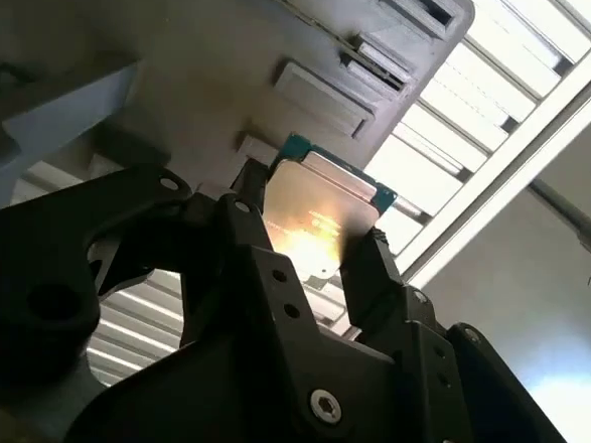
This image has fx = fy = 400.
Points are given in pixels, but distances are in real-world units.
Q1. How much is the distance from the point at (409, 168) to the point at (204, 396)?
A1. 225 millimeters

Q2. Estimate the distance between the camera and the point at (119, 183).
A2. 97 millimeters

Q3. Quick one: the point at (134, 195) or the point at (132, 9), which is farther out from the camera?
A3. the point at (132, 9)

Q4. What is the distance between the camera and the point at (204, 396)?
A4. 64 millimeters

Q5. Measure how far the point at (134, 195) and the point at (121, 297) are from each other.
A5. 252 millimeters

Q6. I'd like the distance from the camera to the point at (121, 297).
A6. 318 millimeters

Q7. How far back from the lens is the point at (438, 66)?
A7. 221 millimeters

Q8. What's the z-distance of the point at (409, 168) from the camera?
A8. 261 millimeters

